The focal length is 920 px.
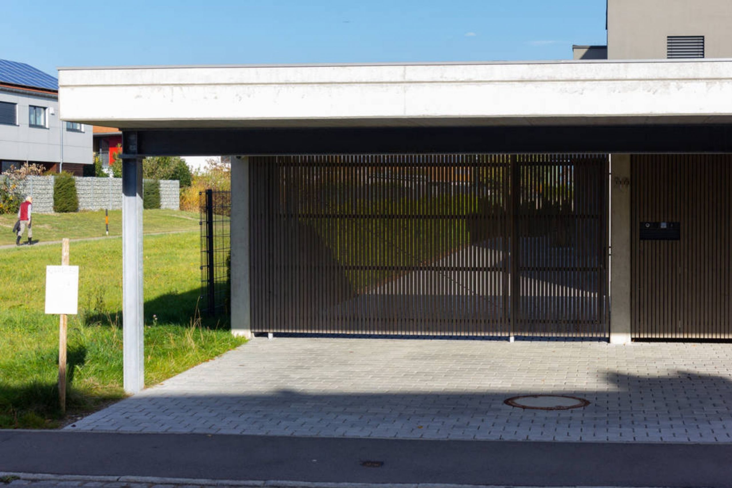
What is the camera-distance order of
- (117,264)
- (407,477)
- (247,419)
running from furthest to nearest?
1. (117,264)
2. (247,419)
3. (407,477)

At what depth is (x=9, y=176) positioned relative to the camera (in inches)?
1587

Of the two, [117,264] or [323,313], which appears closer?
[323,313]

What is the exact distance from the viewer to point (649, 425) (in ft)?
26.9

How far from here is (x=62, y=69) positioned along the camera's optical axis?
9281 millimetres

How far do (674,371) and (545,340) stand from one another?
287 cm

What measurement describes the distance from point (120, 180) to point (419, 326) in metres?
40.8

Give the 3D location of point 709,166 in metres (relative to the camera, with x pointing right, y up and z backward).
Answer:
(4.69, 1.05, -12.60)

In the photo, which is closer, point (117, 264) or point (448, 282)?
point (448, 282)

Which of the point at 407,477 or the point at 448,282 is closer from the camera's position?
the point at 407,477

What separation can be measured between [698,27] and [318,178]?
11852 millimetres

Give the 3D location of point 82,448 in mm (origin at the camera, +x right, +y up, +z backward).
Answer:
(-2317, -1677, -7547)

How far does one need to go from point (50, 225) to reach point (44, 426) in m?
31.1

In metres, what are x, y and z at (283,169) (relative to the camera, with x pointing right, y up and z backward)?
(-1.21, 1.09, -13.52)

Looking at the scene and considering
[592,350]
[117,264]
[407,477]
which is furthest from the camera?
[117,264]

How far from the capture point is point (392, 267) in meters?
13.4

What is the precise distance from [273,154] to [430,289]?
428 cm

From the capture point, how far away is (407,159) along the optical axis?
13.2 metres

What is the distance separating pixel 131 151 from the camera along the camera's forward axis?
9812mm

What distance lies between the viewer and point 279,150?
32.0 ft

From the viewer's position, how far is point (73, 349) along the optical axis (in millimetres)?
11523

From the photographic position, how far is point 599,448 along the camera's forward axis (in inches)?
289

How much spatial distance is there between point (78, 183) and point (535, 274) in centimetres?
3555
